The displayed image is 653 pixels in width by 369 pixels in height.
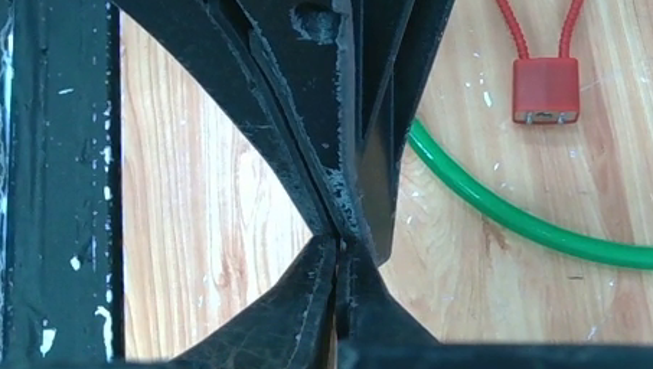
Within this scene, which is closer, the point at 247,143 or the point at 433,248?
the point at 433,248

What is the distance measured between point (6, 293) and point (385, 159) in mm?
292

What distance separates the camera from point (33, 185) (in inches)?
14.64

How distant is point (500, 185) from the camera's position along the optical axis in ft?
1.06

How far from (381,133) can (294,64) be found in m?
0.04

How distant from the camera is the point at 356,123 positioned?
0.13 m

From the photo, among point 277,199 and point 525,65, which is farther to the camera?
point 277,199

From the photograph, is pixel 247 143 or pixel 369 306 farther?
pixel 247 143

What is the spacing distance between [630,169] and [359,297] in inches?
10.14

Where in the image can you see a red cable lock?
(547,90)

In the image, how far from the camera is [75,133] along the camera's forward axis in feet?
1.23

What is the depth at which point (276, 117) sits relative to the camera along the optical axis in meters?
0.12

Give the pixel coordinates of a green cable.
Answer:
(623, 247)

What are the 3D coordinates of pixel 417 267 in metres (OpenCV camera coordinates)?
(0.048, 0.043, 0.322)

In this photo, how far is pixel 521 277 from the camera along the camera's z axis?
0.31m

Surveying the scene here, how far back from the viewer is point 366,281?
0.12 m

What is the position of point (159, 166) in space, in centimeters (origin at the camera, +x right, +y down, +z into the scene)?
(-9.5, -1.0, 36.1)

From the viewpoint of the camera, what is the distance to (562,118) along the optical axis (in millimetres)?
313

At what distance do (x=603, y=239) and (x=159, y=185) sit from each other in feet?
0.79
